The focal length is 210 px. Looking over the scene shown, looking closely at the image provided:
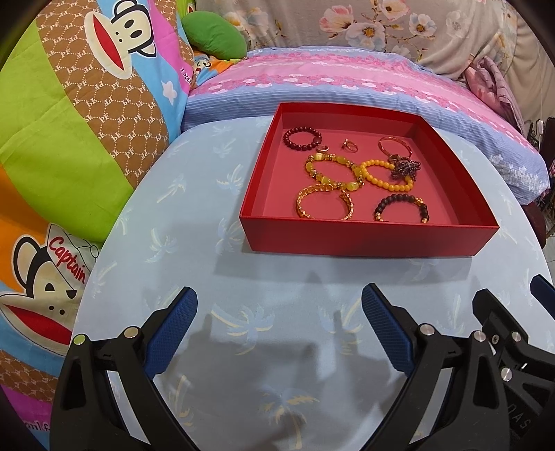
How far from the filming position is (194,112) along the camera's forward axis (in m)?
0.43

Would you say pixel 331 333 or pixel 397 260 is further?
pixel 397 260

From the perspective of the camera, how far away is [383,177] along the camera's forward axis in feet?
0.79

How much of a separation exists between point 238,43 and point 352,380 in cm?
107.6

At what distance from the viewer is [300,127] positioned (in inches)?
12.72

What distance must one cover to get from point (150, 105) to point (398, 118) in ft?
1.42

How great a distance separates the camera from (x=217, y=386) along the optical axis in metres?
0.12

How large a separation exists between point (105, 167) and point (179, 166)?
4.84 inches

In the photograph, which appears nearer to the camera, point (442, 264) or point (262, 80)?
point (442, 264)

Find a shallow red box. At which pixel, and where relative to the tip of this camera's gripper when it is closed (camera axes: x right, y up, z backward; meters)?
(364,239), offset (0.067, 0.024, -0.024)

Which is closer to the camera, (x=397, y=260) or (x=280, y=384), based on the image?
(x=280, y=384)

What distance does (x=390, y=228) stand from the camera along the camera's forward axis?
140 millimetres

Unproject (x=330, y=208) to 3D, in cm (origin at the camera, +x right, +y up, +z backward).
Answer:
(5.4, 1.7, -21.5)

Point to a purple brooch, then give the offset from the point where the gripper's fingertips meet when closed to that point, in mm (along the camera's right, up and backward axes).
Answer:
(404,168), offset (161, 106, -99)

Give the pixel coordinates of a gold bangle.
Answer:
(324, 206)

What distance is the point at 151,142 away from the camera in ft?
1.01

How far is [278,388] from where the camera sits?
0.12m

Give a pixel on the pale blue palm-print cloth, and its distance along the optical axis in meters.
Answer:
(277, 312), 0.158 meters

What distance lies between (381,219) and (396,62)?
100.4cm

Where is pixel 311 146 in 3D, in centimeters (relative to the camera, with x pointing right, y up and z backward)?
(4.8, 11.0, -28.4)

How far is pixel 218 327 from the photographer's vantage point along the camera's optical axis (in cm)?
15.3
